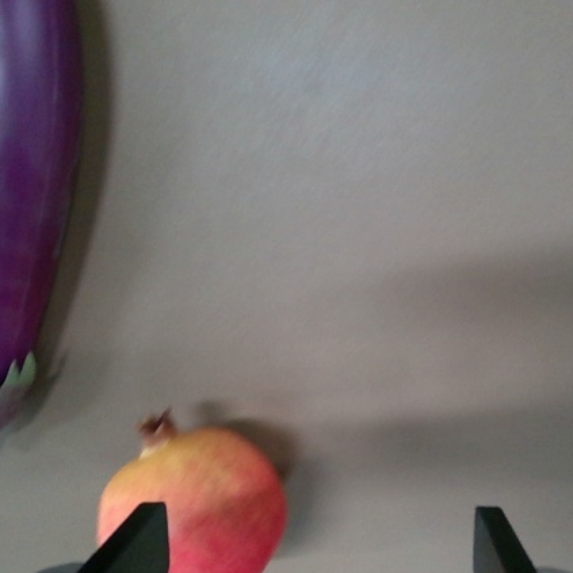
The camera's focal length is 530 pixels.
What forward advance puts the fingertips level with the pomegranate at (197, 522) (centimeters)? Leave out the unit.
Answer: 3.3
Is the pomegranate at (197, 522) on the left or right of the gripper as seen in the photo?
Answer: left
